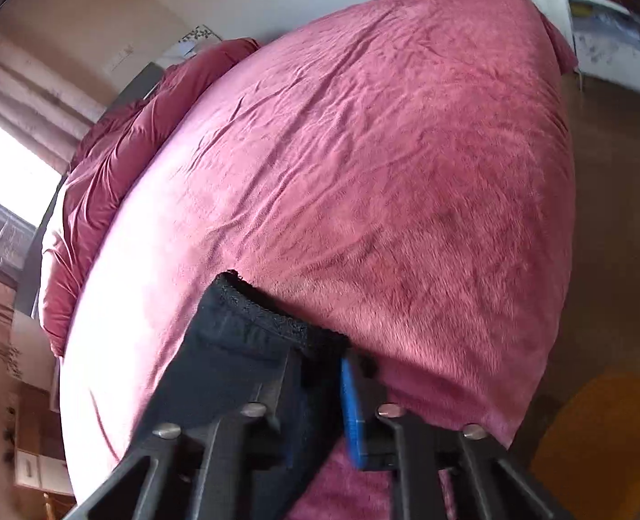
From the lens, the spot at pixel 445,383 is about 11 cm away.
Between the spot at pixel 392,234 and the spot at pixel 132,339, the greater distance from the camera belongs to the spot at pixel 132,339.
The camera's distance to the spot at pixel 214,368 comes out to 16 cm.
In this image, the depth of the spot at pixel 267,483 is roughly 12 cm.
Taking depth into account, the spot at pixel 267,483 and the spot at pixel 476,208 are 20 cm apart.
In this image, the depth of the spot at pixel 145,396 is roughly 24 cm.
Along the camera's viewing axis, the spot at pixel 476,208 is 15 cm out.
